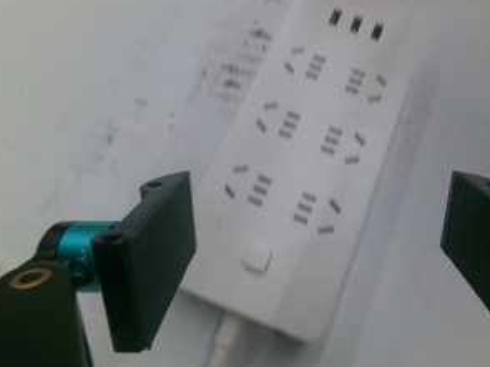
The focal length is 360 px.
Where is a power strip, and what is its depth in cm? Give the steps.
Position in the image: (288, 186)
Edge pixels: (230, 131), (375, 178)
Span in the image = √((375 − 230)² + (178 − 131)²) = 152 px
Real span ≈ 8.3 cm
Distance = focal length × real span / span in the image = 360 × 8.3 / 152 = 19.7 cm
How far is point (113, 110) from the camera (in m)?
0.233
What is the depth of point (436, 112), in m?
0.241
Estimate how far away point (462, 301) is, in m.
0.203
